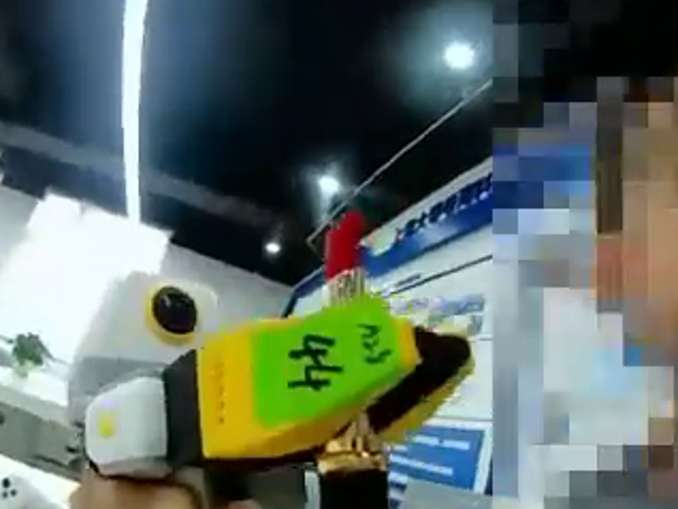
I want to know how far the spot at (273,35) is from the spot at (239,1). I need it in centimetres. 32.4
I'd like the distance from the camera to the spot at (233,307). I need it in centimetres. 547.0
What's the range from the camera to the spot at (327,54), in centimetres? 262.2
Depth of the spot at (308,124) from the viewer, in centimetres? 325.5
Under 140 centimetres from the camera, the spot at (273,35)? No.
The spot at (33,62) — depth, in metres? 2.908
